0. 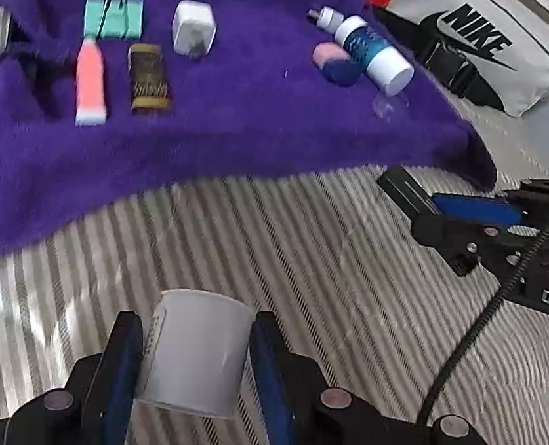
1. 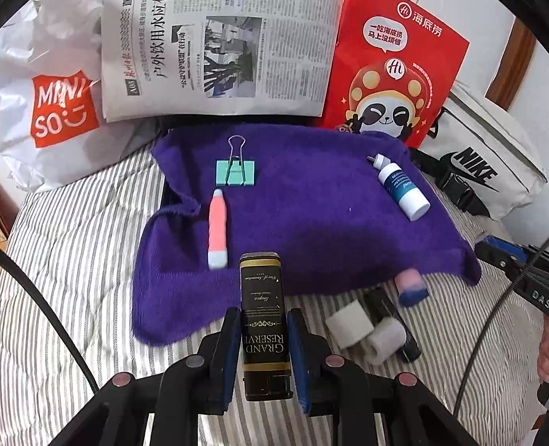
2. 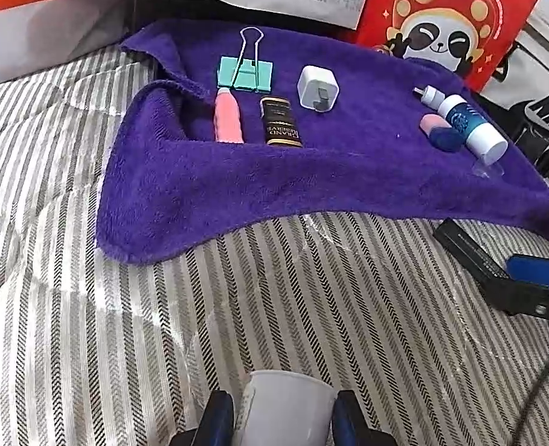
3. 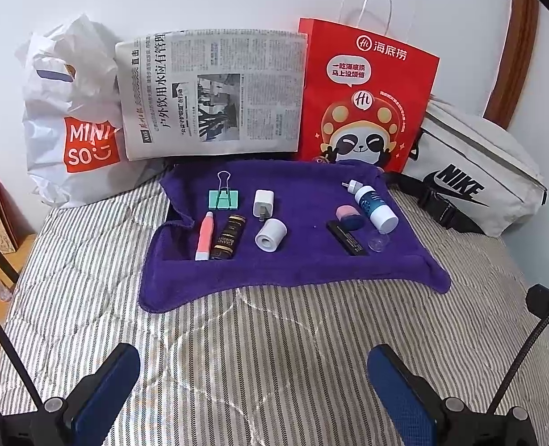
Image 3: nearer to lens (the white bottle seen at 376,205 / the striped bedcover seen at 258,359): striped bedcover
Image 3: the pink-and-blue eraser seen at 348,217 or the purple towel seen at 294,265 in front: purple towel
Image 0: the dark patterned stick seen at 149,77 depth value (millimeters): 220
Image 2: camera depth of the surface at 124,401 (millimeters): 118
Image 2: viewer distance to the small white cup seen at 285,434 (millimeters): 88
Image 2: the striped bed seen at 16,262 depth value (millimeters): 145
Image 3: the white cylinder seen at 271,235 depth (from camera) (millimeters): 326
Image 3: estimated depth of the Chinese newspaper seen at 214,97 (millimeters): 363
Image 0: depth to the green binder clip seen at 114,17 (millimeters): 239
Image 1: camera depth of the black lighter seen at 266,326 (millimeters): 110
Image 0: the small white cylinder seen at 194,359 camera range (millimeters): 97
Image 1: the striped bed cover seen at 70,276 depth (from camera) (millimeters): 169
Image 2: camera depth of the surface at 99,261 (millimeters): 157
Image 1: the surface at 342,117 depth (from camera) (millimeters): 321
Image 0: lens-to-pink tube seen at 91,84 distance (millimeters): 198
